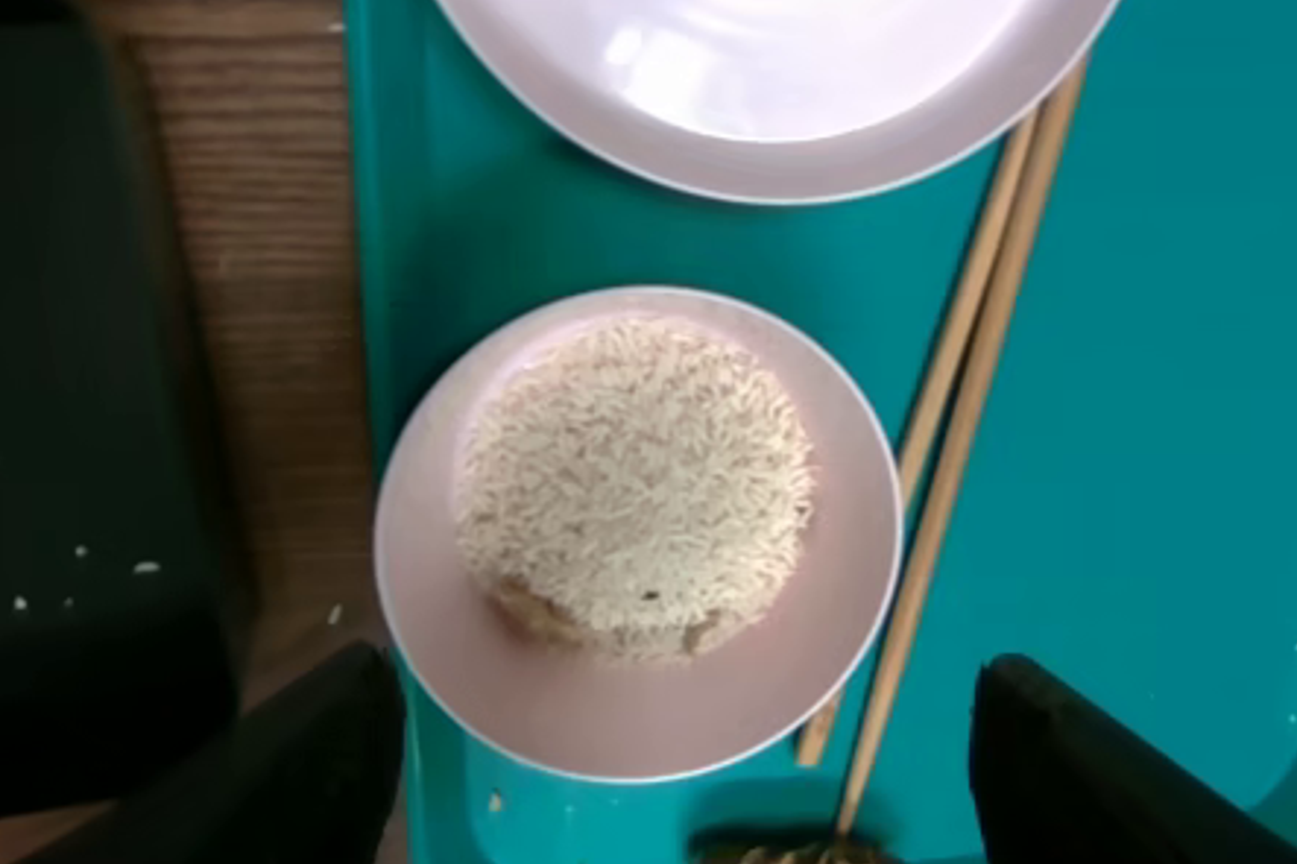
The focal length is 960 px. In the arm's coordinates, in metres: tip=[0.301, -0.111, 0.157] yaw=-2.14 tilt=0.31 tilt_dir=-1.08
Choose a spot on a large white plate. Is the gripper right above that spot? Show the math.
Large white plate: pixel (783, 4)
Where the gripper would land: (596, 383)
Gap right in the image: about 0.047 m
Gap up in the image: about 0.093 m
Image right, in the arm's axes = (cos(yaw), sin(yaw)) = (cos(-2.14), sin(-2.14)) = (-0.539, -0.842)
Image up, in the arm's axes = (-sin(yaw), cos(yaw)) = (0.842, -0.539)
Move = gap right * image right + gap up * image up = 0.047 * (-0.539, -0.842) + 0.093 * (0.842, -0.539) = (0.053, -0.090) m
Goal = tip + move = (0.301, -0.111) + (0.053, -0.090) = (0.354, -0.201) m
Distance to move = sqrt(0.053^2 + (-0.090)^2) = 0.104 m
Lined up (within 0.02 m)? 0.104 >= 0.02, so no
